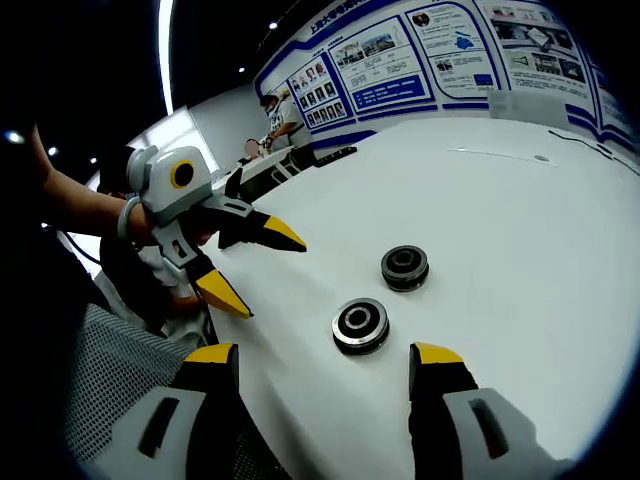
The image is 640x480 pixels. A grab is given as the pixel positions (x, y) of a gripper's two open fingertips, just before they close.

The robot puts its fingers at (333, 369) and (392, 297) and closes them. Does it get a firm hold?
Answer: Yes

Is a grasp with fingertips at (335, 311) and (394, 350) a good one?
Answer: Yes

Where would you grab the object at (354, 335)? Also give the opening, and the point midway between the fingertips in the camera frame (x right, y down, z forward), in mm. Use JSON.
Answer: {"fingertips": [[322, 347], [399, 311]], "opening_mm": 67, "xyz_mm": [29, 64, 154]}

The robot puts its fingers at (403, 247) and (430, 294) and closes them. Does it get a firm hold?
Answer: Yes

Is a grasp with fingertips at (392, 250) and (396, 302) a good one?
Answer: Yes

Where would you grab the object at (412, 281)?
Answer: [[372, 277], [439, 265]]

